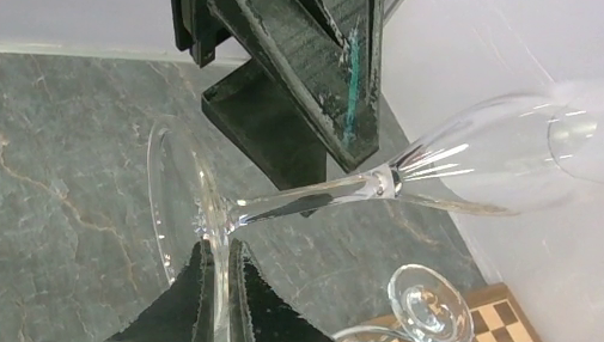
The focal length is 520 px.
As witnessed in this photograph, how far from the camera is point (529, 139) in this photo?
209mm

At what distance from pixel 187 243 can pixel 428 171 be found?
441 millimetres

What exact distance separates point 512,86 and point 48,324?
673 millimetres

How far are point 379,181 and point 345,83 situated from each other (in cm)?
4.4

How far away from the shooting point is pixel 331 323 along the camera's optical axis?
24.63 inches

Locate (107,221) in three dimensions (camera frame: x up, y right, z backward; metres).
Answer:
(-0.057, -0.221, -0.559)

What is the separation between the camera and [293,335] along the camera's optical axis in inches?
3.17

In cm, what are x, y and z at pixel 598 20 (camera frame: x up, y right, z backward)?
(18.1, 35.5, -68.7)

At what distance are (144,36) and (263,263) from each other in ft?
1.336

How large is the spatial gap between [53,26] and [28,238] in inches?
14.03

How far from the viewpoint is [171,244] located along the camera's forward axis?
58.7cm

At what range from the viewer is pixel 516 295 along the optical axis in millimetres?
777

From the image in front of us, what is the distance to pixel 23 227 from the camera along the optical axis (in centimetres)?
50.8

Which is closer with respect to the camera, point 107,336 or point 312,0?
point 312,0

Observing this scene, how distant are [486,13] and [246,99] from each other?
0.660 metres

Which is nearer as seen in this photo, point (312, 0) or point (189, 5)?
point (312, 0)

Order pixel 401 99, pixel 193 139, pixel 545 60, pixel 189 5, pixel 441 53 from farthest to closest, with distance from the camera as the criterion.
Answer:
pixel 401 99 > pixel 441 53 > pixel 545 60 > pixel 193 139 > pixel 189 5

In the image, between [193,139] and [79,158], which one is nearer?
[79,158]

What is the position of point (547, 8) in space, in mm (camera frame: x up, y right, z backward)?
(212, 317, -735)

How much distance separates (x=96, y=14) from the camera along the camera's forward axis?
2.376ft

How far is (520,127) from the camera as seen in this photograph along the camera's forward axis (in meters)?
0.211

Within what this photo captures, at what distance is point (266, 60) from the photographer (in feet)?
0.545

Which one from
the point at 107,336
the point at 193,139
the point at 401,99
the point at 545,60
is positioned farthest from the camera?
the point at 401,99
